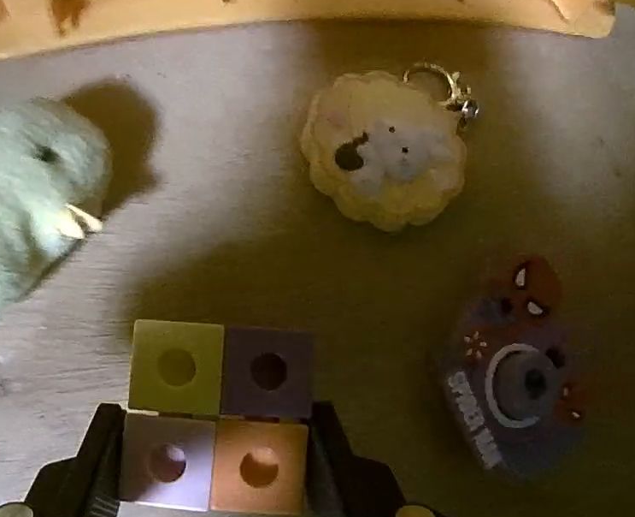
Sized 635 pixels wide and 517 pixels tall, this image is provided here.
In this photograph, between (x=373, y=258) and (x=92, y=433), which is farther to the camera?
(x=373, y=258)

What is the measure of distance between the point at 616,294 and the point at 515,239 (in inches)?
2.06

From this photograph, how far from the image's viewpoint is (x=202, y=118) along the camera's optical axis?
6.54 inches

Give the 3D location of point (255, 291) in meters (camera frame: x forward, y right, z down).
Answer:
(0.153, -0.018, 0.010)

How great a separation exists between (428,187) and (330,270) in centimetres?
4.1

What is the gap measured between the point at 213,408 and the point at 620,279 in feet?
0.55

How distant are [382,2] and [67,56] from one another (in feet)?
0.39

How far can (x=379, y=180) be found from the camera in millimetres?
160

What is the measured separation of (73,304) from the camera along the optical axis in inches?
5.48

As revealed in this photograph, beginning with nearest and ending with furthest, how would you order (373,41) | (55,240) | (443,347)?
(55,240) → (443,347) → (373,41)

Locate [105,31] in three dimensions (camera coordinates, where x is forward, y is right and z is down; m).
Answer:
(0.154, -0.067, -0.077)

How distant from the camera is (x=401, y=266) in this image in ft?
0.54

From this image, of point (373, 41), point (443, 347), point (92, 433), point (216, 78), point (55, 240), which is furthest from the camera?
point (373, 41)

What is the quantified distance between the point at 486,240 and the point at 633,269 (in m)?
0.08

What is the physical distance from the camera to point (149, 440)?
0.328 feet

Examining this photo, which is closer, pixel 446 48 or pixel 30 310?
pixel 30 310

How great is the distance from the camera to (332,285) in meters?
0.16

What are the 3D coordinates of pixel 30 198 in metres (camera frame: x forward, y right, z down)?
(0.110, -0.066, -0.015)

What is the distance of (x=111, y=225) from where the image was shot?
0.15 meters

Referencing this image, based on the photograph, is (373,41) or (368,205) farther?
(373,41)

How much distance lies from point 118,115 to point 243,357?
98 millimetres

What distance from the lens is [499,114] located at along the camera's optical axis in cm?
19.6

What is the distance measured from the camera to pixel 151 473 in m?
0.10
